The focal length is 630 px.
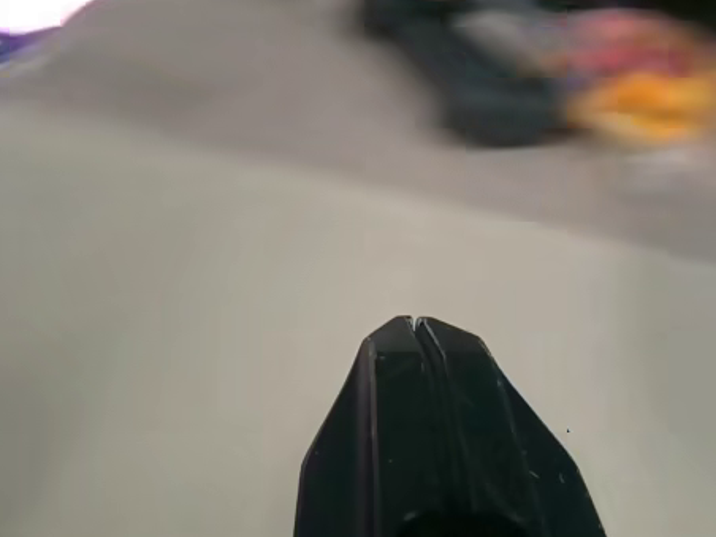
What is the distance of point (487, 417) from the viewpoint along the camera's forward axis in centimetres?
6.7

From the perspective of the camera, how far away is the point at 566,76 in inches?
14.26

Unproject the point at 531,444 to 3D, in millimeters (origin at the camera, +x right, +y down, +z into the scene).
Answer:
(19, 19, 66)

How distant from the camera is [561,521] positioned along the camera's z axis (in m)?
0.06

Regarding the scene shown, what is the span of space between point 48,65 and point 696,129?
1.220 ft

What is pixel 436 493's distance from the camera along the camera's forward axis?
5.9 centimetres

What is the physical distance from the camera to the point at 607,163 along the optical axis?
0.35 m

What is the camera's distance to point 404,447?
6.3cm

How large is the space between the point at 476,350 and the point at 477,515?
24 millimetres

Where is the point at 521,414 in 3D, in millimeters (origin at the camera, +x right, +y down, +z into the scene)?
(18, 16, 69)

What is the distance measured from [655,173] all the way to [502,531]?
0.34 m

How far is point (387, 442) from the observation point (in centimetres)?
6.3

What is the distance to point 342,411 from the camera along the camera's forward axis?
0.07 meters

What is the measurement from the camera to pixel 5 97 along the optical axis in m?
0.32

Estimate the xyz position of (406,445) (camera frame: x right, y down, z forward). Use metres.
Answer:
(0.005, 0.018, 0.063)
